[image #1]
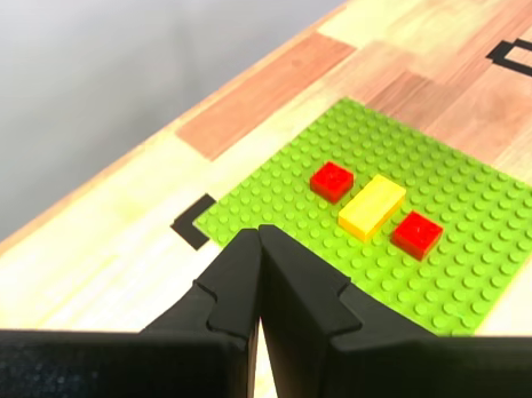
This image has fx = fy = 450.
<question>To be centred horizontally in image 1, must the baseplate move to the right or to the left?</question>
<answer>Left.</answer>
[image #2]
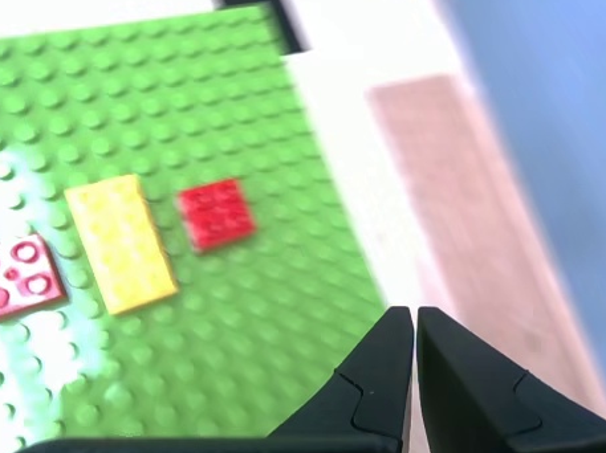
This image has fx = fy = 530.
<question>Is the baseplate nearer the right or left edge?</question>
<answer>Left.</answer>
